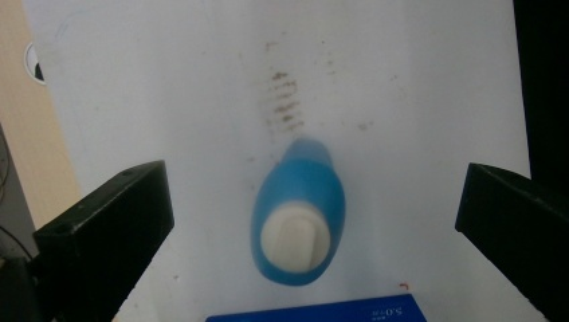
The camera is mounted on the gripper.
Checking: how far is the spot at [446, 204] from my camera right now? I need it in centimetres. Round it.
It's about 31 cm away.
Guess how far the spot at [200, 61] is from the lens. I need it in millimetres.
The depth is 316 mm.
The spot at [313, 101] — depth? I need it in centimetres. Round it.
The camera is 31 cm from the spot at [313, 101].
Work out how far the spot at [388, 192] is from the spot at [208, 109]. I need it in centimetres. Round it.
Just about 22 cm.
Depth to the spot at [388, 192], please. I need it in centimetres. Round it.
32 cm, roughly.
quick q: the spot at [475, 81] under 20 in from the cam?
Yes
